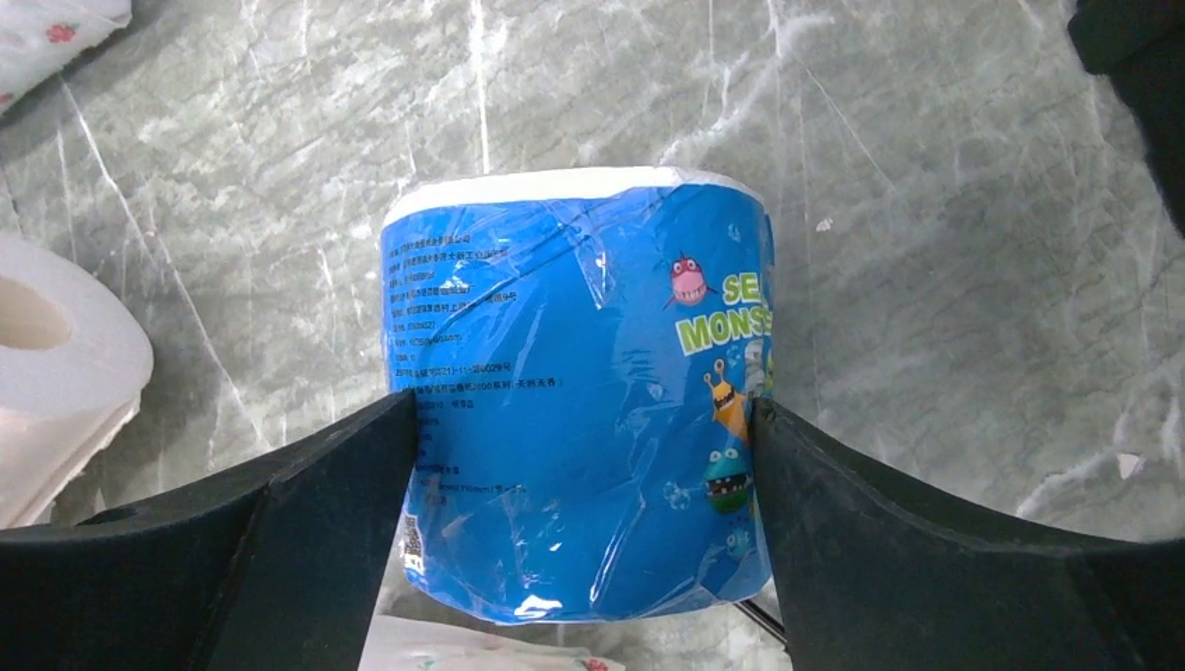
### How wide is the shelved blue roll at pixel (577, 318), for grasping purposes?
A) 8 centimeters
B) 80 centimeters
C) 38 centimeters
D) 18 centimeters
A

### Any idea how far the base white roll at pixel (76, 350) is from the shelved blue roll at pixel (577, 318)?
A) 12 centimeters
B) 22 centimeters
B

